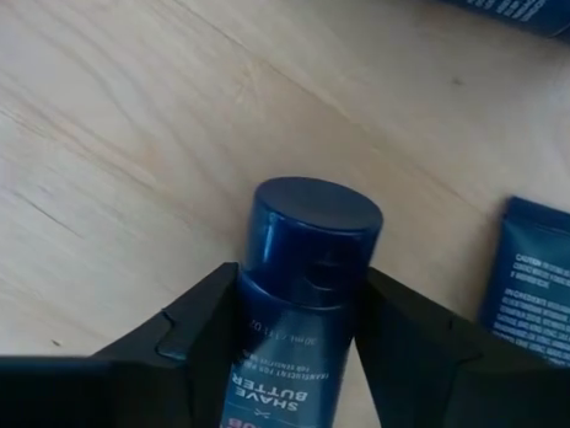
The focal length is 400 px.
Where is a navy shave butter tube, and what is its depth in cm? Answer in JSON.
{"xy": [316, 223], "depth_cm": 7.9}
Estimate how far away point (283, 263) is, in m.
0.082
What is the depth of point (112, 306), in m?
0.117
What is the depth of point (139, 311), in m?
0.117
